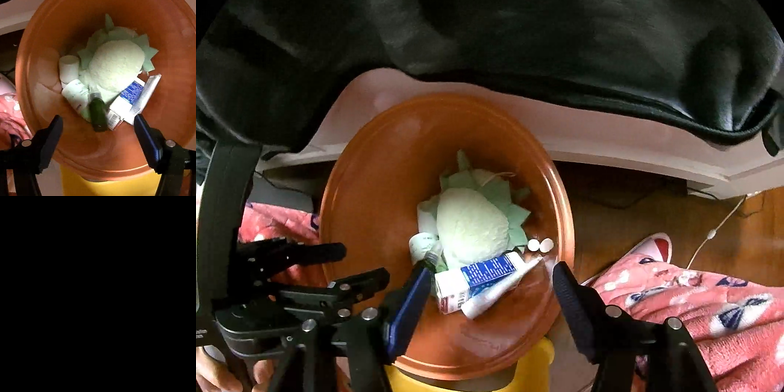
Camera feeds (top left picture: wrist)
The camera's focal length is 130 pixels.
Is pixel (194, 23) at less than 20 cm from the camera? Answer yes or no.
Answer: yes
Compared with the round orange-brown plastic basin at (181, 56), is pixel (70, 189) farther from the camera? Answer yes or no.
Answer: yes
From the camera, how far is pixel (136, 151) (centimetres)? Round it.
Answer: I'd estimate 19 cm.
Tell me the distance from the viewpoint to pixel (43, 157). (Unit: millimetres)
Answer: About 74 mm from the camera.
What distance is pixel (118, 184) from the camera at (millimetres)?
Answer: It's roughly 228 mm from the lens.
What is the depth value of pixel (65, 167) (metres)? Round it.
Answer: 0.13 m, roughly.
